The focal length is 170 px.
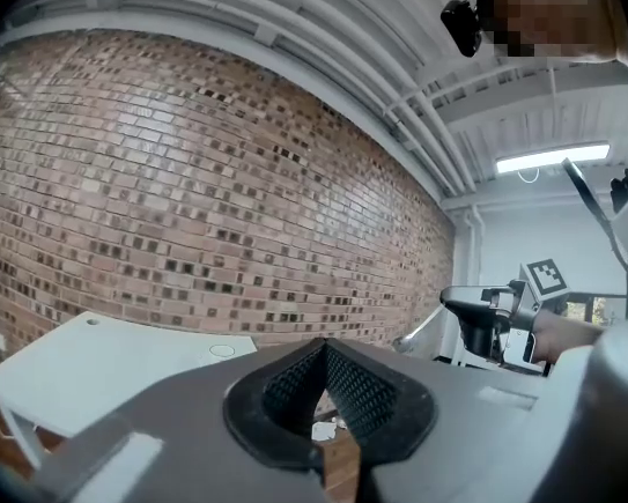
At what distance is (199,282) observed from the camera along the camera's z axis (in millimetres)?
703

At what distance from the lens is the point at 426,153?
1460mm

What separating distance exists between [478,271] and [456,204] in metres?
1.06

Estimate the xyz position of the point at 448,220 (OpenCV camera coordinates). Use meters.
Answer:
(2.149, -0.520, 2.364)

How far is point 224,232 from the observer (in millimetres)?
769

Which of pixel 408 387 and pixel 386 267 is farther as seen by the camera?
pixel 386 267

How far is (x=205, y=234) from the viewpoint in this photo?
2.367ft

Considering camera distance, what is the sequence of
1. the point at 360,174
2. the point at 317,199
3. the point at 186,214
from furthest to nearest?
the point at 360,174 > the point at 317,199 > the point at 186,214

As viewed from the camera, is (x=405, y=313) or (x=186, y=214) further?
(x=405, y=313)

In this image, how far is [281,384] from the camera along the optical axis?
6.5 cm

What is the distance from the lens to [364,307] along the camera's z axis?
1251 millimetres

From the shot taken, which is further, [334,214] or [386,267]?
[386,267]

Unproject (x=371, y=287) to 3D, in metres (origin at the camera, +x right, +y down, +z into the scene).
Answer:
(0.447, 0.278, 1.292)

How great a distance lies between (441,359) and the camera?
2199 mm

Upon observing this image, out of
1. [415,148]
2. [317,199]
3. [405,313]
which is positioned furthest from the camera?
[415,148]

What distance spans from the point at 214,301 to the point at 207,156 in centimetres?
68.8

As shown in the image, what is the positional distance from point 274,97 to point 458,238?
10.885ft

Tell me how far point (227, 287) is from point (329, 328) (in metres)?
0.68

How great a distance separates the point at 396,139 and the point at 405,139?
168mm

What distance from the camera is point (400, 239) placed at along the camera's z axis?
5.005ft

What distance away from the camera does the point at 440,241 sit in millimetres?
2111

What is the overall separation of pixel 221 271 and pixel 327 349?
79.3 centimetres

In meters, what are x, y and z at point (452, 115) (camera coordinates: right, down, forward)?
(1.304, -1.324, 1.137)
